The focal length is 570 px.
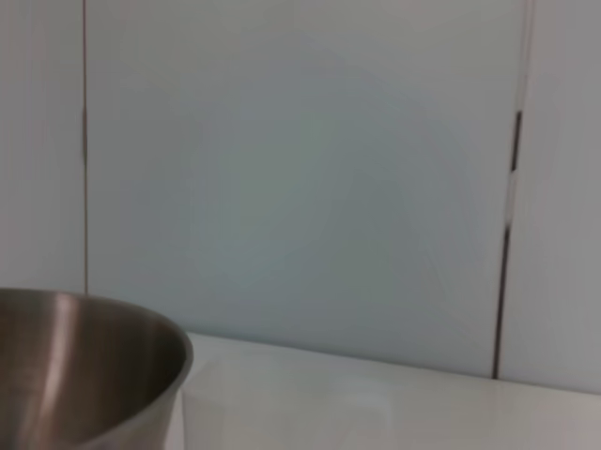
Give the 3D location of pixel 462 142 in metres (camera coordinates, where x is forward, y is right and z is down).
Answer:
(0.436, 0.119, -0.064)

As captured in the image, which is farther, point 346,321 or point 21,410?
point 346,321

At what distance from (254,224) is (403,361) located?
175mm

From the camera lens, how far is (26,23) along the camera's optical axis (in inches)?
22.43

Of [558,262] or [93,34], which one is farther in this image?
[93,34]

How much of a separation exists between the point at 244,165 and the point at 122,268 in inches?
6.86

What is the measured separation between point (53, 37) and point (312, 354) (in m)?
0.395

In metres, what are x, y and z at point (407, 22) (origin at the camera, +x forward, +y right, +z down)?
(0.438, 0.077, -0.157)

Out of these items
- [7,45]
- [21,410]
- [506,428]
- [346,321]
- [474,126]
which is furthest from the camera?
[7,45]

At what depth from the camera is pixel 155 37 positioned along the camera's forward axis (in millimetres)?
520

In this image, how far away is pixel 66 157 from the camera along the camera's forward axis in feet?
1.891

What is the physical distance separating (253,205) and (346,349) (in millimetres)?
151

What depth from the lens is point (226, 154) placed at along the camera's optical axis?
1.673ft

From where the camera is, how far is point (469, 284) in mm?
449

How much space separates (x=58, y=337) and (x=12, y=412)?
0.039 metres

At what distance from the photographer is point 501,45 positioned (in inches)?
16.39

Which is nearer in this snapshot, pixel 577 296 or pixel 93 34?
pixel 577 296

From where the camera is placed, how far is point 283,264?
1.658 feet

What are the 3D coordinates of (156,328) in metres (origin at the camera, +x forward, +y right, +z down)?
(0.257, -0.068, 0.046)

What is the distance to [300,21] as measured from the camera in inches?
18.43

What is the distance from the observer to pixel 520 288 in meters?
0.436

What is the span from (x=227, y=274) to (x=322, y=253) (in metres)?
0.097

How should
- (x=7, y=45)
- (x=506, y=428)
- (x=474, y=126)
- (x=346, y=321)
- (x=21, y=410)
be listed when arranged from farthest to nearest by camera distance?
(x=7, y=45) > (x=346, y=321) > (x=474, y=126) > (x=506, y=428) > (x=21, y=410)
